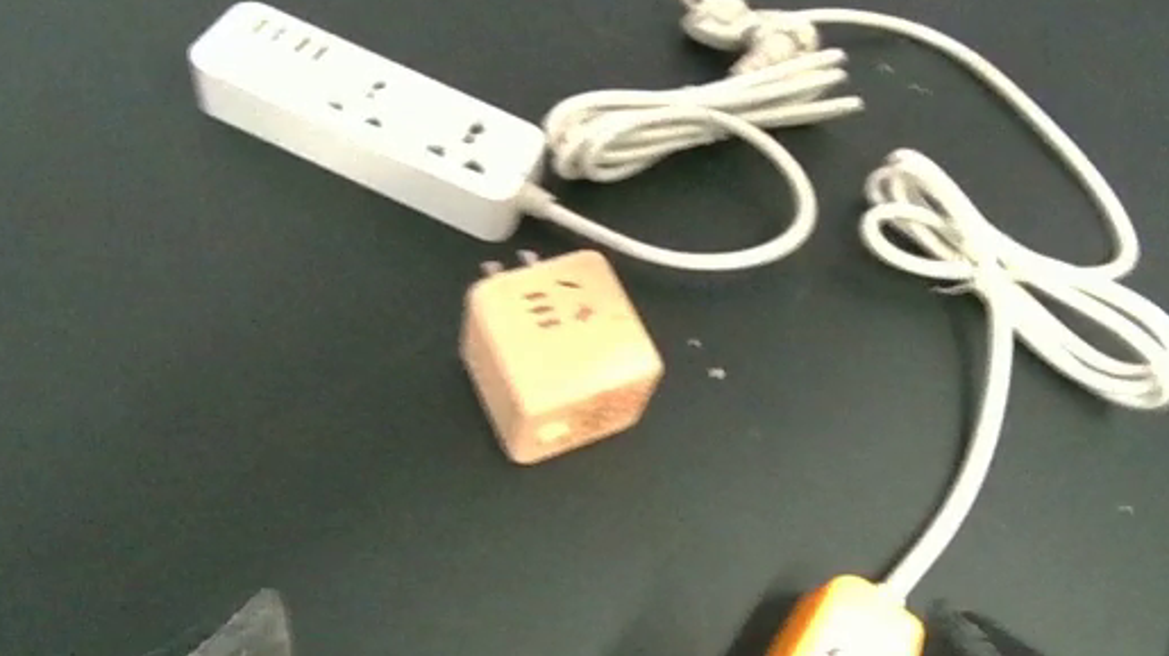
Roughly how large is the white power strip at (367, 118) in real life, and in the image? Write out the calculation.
True size ≈ 16.2 cm
Edge pixels: (196, 41), (523, 189)
Size in the image = √((523 - 196)² + (189 - 41)²) = 359 px
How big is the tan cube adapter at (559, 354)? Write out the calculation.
True size ≈ 7.6 cm
Edge pixels: (521, 266), (596, 439)
Size in the image = √((596 - 521)² + (439 - 266)²) = 189 px
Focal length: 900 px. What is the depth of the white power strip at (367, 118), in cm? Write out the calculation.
Distance = focal length × true size / size in the image = 900 × 16.2 / 359 = 40.6 cm
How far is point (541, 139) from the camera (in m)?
0.403
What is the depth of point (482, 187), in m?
0.386
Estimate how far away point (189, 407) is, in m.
0.345
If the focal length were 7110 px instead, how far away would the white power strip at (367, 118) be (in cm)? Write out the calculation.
Distance = focal length × true size / size in the image = 7110 × 16.2 / 359 = 320.8 cm
